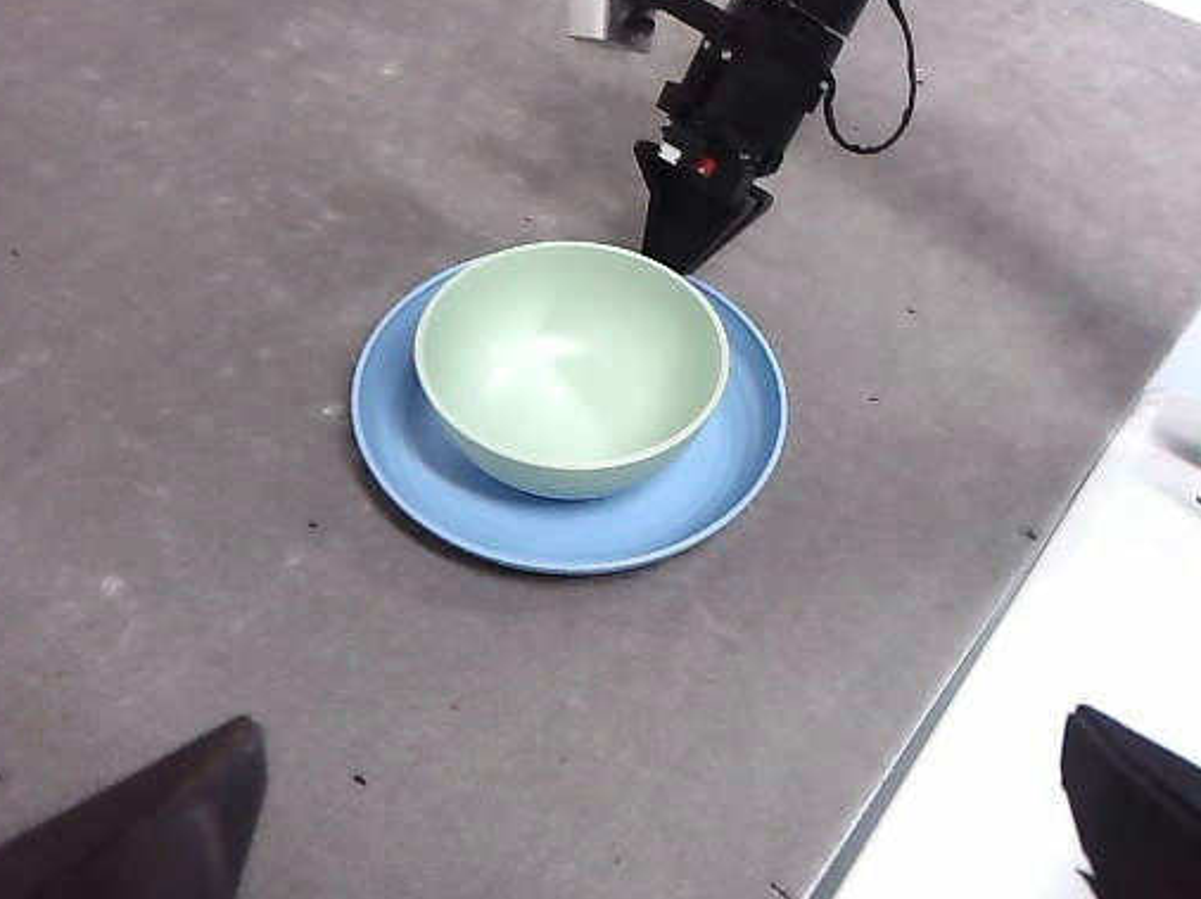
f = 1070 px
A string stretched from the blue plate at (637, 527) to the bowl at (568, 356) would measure 4.0 inches.
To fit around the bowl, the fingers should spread 5.4 inches.
